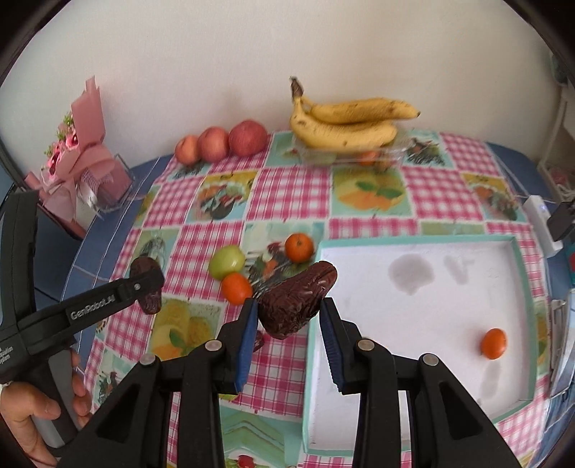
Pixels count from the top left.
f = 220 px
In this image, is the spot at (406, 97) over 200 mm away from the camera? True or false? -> True.
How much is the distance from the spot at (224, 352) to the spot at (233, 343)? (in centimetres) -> 0.6 cm.
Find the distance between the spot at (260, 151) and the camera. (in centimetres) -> 42.6 cm.
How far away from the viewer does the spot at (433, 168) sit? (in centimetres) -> 31.0 cm.
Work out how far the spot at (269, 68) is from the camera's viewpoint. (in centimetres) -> 33.1 cm.
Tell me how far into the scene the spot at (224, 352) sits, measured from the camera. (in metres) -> 0.076 m.
